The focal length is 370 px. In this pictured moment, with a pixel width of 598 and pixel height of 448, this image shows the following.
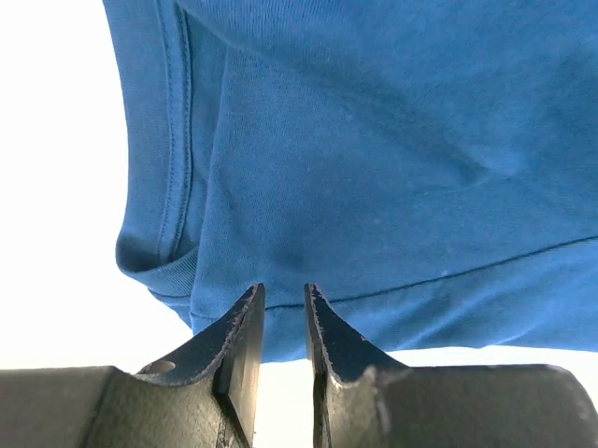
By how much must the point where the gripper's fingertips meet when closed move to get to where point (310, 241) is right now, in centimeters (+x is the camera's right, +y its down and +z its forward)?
(1.1, -1.8, 0.4)

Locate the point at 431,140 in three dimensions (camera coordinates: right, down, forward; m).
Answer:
(0.044, -0.030, 0.127)

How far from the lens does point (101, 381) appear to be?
1.30 inches

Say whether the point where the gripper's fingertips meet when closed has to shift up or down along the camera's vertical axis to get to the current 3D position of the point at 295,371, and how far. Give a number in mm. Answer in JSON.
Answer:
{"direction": "down", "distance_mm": 59}

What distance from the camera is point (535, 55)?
0.11 m

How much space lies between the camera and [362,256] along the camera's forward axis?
6.09 inches

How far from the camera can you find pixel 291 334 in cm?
17.5

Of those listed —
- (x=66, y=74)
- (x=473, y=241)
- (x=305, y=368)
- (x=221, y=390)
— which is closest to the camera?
(x=221, y=390)

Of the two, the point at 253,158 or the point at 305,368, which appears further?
the point at 305,368

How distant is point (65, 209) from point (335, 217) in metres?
0.12

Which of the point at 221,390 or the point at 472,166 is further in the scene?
the point at 472,166

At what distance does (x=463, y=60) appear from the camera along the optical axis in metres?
0.11

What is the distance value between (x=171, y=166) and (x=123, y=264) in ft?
0.17

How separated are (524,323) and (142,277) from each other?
0.573 ft

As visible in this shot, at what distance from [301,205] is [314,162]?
0.02 m

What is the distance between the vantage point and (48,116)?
136mm

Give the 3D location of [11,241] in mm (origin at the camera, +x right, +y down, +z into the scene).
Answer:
(-141, 7, 173)

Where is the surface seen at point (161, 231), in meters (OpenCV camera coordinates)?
(-0.059, 0.002, 0.150)

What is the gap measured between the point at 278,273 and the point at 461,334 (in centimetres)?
9.5

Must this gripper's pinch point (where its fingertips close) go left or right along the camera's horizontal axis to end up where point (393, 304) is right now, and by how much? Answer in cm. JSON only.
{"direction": "right", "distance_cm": 4.9}

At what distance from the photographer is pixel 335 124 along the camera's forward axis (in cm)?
12.5

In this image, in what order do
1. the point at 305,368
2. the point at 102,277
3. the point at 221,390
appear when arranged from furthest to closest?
the point at 305,368 > the point at 102,277 > the point at 221,390

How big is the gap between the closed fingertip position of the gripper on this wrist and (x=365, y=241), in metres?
0.04

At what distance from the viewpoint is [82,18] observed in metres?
0.12

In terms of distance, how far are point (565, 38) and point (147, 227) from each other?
0.16 meters

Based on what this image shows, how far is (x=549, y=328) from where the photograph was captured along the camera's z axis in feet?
0.57

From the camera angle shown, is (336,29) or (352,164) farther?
(352,164)
